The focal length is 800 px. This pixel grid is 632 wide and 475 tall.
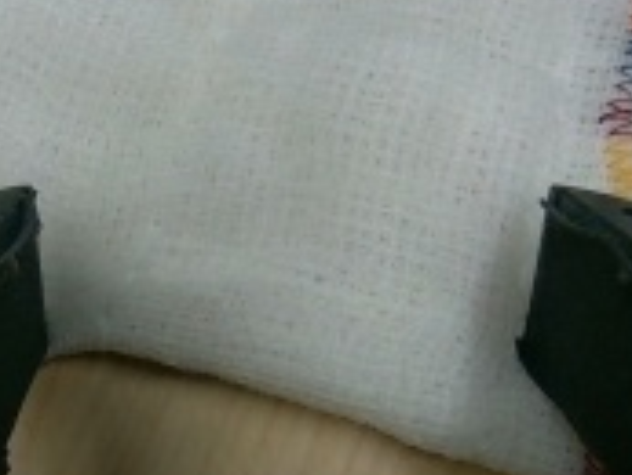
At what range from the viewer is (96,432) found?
9.9cm

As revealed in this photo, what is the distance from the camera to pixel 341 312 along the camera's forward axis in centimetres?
10.6

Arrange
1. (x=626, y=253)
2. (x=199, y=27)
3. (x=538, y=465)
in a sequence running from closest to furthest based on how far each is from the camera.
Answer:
(x=626, y=253) → (x=538, y=465) → (x=199, y=27)

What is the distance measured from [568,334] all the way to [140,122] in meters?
0.066

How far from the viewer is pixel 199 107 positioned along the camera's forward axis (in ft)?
0.385

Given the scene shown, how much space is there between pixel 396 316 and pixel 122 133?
0.047m

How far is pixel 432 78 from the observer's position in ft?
0.386

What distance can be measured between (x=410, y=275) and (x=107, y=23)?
59 millimetres

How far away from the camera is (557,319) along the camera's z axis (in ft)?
0.295

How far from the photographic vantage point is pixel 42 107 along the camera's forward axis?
113mm

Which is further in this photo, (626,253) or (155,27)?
(155,27)

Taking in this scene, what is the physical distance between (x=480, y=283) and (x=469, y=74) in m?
0.032

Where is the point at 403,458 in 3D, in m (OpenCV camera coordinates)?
(0.011, 0.028, 0.102)

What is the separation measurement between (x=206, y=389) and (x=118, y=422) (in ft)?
0.040

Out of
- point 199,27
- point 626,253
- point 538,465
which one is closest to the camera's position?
point 626,253

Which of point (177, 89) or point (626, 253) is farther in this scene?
point (177, 89)

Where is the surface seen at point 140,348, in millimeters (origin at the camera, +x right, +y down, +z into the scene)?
(-23, 15, 103)

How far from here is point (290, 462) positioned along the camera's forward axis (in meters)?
0.100

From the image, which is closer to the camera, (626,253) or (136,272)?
(626,253)

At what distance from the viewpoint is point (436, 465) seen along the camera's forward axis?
10.2cm

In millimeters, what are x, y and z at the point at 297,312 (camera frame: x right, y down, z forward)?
(-3, 10, 106)

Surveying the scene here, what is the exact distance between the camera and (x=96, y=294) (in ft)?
0.346

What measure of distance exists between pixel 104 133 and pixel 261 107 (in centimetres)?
2.3
